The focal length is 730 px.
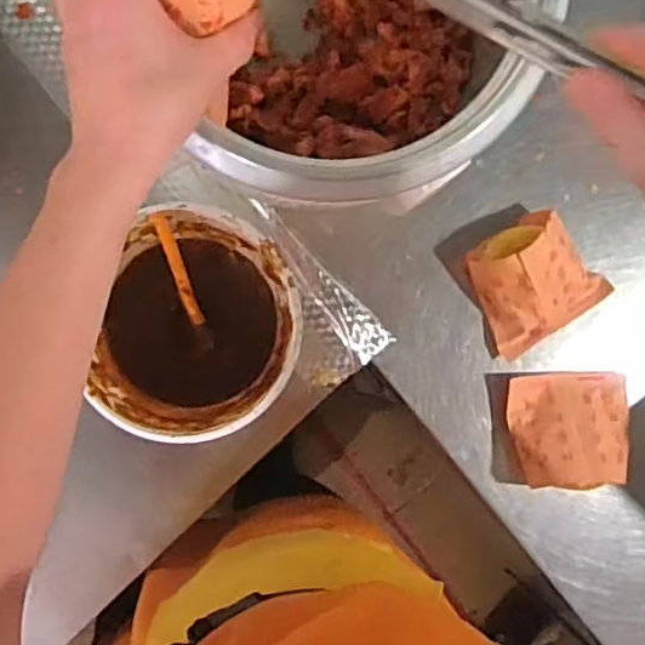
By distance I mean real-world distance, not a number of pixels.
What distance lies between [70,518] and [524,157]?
0.598 meters

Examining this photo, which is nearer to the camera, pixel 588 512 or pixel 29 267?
pixel 29 267

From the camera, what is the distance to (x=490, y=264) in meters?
0.728

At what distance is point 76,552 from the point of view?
2.411 ft

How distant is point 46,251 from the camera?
36.1cm

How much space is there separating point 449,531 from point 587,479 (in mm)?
823

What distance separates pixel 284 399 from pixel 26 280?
1.324ft

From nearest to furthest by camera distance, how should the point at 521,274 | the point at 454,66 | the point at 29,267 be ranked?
the point at 29,267
the point at 454,66
the point at 521,274

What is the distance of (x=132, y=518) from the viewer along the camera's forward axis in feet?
2.466

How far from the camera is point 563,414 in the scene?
74.7 cm

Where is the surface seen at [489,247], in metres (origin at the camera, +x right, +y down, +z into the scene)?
(0.166, -0.074, 0.737)

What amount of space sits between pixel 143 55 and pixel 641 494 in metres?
0.794

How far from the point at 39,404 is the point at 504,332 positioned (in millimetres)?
510

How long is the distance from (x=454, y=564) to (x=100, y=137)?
1.329 meters

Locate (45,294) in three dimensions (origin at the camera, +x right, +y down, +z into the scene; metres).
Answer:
(-0.139, -0.014, 0.364)

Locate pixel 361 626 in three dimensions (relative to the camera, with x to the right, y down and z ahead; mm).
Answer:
(22, 167, 399)

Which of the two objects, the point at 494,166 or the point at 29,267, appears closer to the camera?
the point at 29,267

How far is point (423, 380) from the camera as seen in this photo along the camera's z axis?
2.485 ft

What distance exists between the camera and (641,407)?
88.9 cm

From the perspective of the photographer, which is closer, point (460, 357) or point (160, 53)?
point (160, 53)

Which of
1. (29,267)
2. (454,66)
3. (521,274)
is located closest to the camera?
(29,267)

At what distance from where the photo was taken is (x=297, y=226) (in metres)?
0.736

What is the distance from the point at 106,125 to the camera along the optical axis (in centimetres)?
37.7
